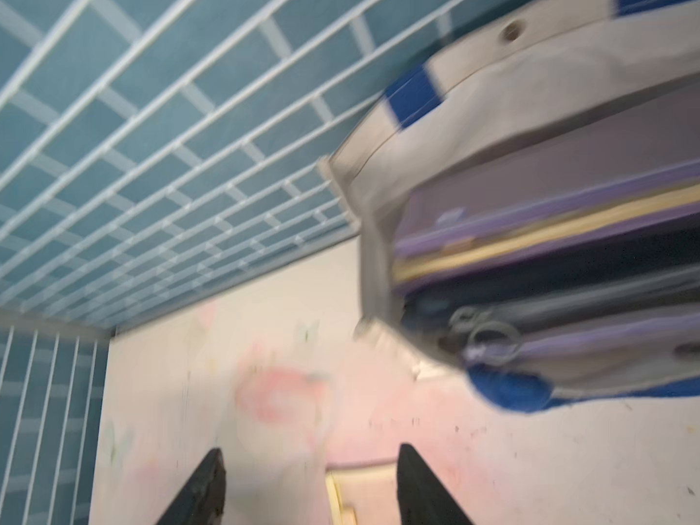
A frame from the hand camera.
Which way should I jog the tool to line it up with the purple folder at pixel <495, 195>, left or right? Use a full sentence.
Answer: To reach the purple folder at pixel <495, 195>, the hand has to go right.
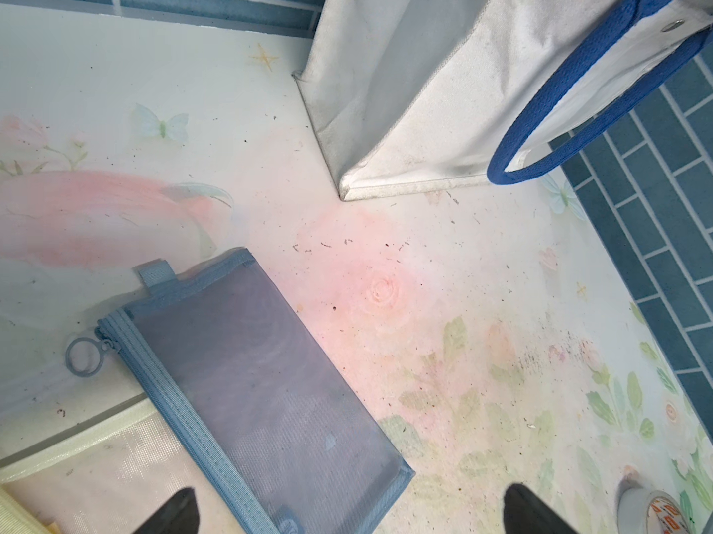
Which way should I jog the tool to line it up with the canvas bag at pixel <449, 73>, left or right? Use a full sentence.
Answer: To reach the canvas bag at pixel <449, 73>, the hand has to go right.
